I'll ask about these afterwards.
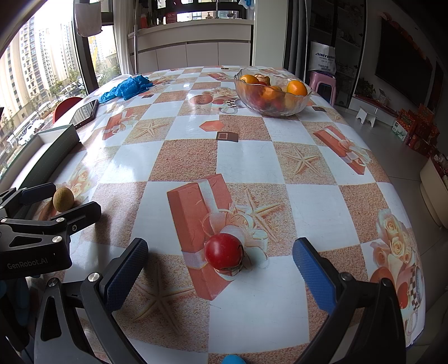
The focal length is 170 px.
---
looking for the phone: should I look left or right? Left
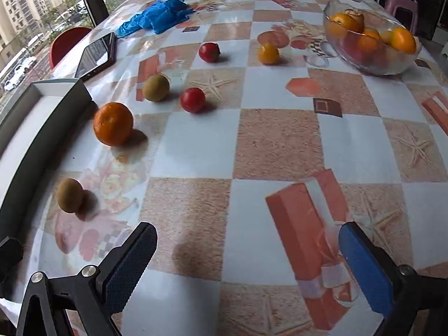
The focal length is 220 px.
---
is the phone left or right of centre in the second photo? Left
